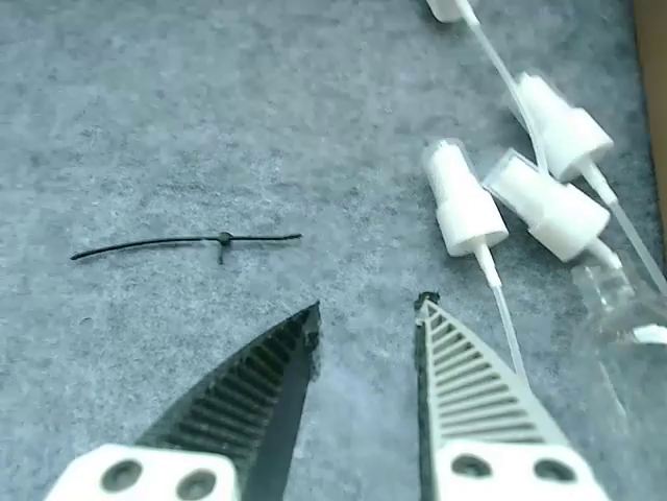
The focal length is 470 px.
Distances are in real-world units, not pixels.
**Question:** I'd like to know the distance between the spot at pixel (107, 414) and the spot at pixel (176, 29). Reply in plain English.
**Answer:** approx 18.8cm

**Question:** Compute the depth of the spot at pixel (239, 422) in camera coordinates. Reply in plain English.
**Answer:** About 9.3cm.

**Question:** is the camera less than 11cm away from the spot at pixel (107, 414)
True or false?
**Answer:** False

**Question:** how far away is the spot at pixel (33, 207) from the camera in this shot
Reply in plain English.
**Answer:** The depth is 23.6cm.

**Question:** dist the spot at pixel (158, 275) to the spot at pixel (561, 444)? Reply in plain English.
**Answer:** ~18.0cm

**Question:** The spot at pixel (176, 29) further away than the spot at pixel (627, 134)? True or false?
**Answer:** True

**Question:** Tell me which of the spot at pixel (158, 275) and the spot at pixel (561, 444) sits nearer to the lens. Reply in plain English.
**Answer:** It's the spot at pixel (561, 444).

**Question:** Can you estimate how far the spot at pixel (33, 207) is from the spot at pixel (239, 422)? Reply in plain English.
**Answer:** Estimated: 20.1cm.

